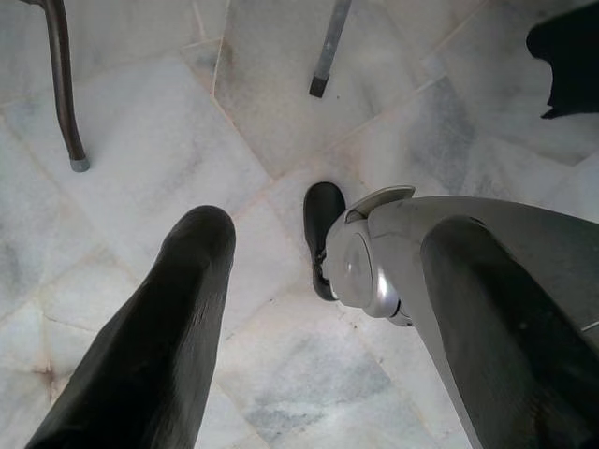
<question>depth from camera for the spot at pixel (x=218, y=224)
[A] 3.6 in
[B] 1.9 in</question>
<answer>A</answer>
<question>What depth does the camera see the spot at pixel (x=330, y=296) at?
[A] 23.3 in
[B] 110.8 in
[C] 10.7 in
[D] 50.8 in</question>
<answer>A</answer>
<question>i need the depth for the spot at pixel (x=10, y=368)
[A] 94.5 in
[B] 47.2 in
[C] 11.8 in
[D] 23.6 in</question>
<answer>D</answer>
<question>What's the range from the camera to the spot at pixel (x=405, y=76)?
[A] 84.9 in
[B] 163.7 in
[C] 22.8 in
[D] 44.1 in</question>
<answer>C</answer>
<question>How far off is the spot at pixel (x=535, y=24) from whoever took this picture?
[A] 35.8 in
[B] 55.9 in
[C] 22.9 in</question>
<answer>C</answer>
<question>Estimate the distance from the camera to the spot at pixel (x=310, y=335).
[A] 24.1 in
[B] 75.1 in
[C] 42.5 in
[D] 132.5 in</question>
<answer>A</answer>
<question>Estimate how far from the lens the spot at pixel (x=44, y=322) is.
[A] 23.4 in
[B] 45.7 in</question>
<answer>A</answer>
